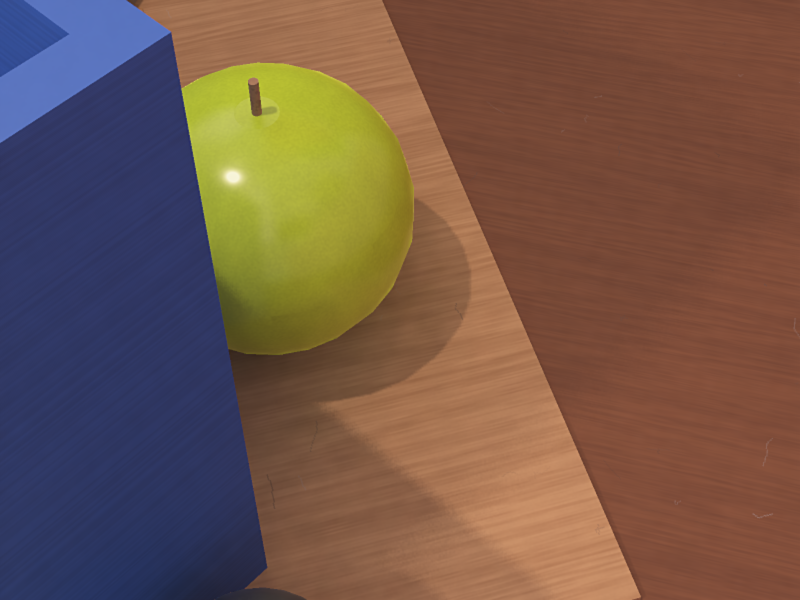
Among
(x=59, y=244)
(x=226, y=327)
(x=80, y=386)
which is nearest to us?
(x=59, y=244)

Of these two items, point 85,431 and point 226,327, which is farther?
point 226,327

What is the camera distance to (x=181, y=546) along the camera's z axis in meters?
0.28

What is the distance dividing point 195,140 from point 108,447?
0.10m

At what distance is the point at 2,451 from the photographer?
0.21m

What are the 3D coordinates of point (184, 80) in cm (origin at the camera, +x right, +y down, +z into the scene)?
(-6.9, -7.0, 42.0)

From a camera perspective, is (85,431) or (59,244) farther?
(85,431)

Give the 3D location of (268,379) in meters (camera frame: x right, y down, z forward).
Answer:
(-0.035, 0.021, 0.352)

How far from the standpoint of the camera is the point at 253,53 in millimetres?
428

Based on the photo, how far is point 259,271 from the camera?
0.31 metres

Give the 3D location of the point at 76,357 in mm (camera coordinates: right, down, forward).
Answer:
(-52, 9, 210)

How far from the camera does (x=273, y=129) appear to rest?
31.1 centimetres

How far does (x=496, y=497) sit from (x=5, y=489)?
0.480 feet

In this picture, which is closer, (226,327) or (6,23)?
(6,23)

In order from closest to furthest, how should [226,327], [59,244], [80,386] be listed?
[59,244], [80,386], [226,327]

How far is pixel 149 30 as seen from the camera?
18.3 centimetres

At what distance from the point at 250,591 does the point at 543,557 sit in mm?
79

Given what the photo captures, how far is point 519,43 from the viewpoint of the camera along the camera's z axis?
434 millimetres

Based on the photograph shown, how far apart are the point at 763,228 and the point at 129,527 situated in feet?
0.71

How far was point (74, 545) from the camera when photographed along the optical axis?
0.24 metres

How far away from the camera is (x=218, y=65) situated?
0.42 m

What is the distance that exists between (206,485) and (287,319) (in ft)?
0.20
